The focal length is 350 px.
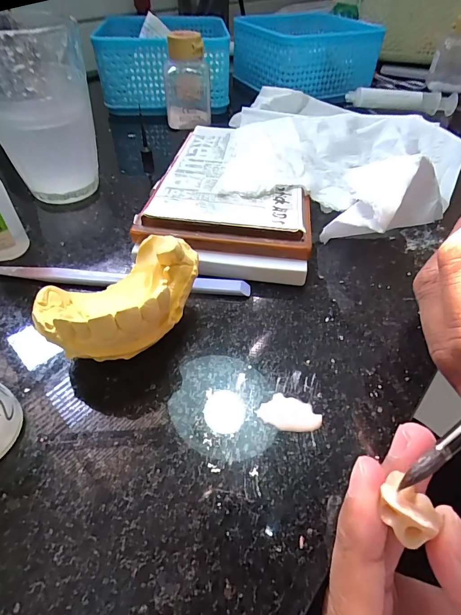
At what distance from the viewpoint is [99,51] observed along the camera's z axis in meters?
0.331

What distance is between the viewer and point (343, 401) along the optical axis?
0.143 metres

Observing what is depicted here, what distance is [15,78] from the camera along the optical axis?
18.3 centimetres

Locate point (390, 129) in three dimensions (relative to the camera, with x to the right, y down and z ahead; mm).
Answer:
(124, -138, 275)

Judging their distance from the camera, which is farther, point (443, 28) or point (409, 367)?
point (443, 28)

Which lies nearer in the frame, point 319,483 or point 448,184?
point 319,483

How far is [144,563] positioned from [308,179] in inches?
8.58

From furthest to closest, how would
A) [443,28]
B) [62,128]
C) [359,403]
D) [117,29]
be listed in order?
[443,28] > [117,29] > [62,128] > [359,403]

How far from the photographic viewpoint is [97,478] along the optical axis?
0.121 m

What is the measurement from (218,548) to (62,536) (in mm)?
48

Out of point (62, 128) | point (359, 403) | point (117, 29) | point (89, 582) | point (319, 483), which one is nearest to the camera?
point (89, 582)

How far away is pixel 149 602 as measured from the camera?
0.325ft

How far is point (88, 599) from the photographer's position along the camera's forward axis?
0.325 feet

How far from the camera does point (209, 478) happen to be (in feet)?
0.400

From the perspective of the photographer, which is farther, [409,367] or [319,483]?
[409,367]

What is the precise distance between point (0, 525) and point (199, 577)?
0.064 meters

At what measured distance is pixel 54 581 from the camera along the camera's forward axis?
0.333 feet

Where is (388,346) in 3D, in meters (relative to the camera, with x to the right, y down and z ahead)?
(0.073, 0.018, 0.163)

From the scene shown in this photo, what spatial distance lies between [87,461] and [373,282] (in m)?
0.160

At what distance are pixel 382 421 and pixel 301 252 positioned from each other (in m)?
0.089

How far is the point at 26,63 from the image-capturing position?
18.0 centimetres

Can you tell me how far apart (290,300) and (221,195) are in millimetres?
75

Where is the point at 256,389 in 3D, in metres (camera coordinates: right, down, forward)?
(0.011, 0.034, 0.146)
